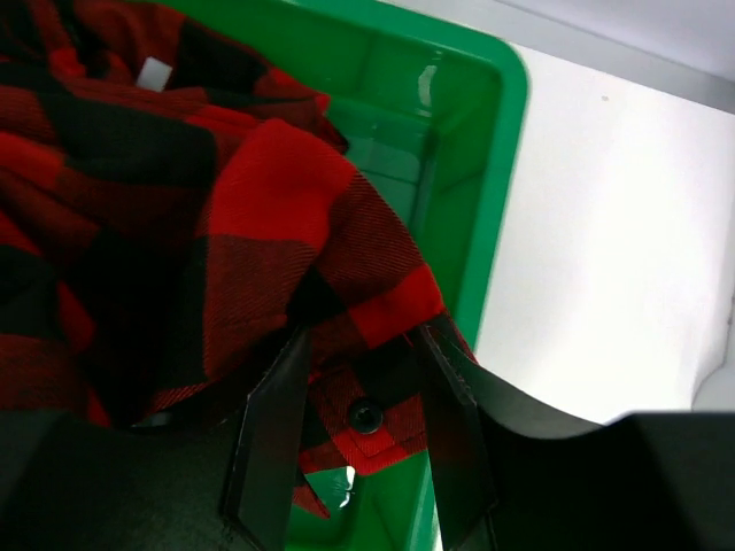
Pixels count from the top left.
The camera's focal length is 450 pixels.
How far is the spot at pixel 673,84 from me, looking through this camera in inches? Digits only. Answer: 9.8
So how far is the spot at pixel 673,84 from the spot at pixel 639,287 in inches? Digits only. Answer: 4.6
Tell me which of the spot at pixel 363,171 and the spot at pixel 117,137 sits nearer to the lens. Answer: spot at pixel 117,137
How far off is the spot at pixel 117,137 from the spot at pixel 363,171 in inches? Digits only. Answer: 4.9
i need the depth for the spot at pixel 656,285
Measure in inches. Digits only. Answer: 9.6
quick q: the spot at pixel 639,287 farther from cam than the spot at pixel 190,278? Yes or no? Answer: yes
